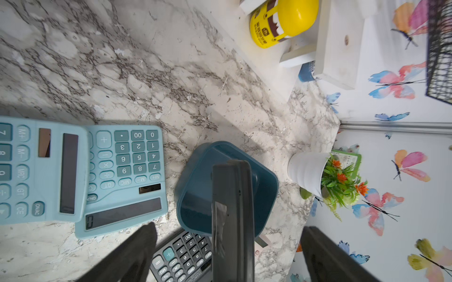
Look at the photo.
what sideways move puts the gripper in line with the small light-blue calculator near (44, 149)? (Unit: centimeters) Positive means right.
-22.4
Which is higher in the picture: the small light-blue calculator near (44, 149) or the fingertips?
the small light-blue calculator near (44, 149)
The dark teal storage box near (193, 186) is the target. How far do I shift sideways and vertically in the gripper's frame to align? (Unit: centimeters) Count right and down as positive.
-7.2, 14.0
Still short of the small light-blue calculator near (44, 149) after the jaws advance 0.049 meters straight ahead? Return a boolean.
true
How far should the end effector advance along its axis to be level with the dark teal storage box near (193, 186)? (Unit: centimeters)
20.0
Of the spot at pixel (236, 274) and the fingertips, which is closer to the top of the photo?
the fingertips
